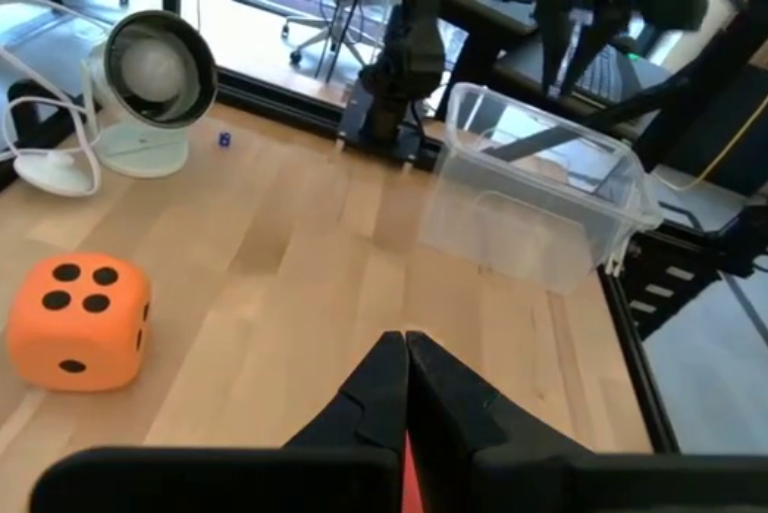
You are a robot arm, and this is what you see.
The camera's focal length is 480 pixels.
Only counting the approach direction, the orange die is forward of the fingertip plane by 7.4 in.
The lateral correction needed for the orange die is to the left.
